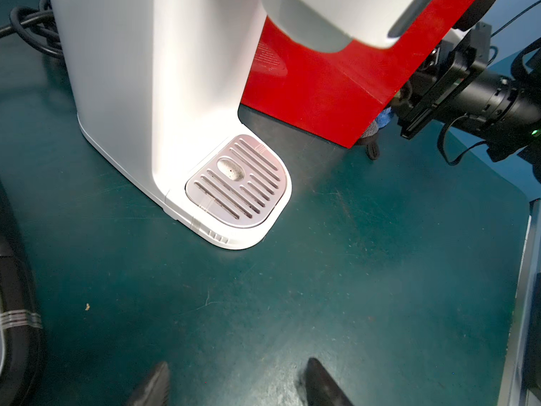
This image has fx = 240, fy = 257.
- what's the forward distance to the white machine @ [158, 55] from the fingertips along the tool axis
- approximately 7.3 cm
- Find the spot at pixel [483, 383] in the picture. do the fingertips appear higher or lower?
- higher
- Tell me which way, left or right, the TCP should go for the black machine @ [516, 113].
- right
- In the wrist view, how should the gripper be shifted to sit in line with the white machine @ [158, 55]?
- 3.8 cm left / 10.1 cm up
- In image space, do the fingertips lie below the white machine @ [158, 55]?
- yes
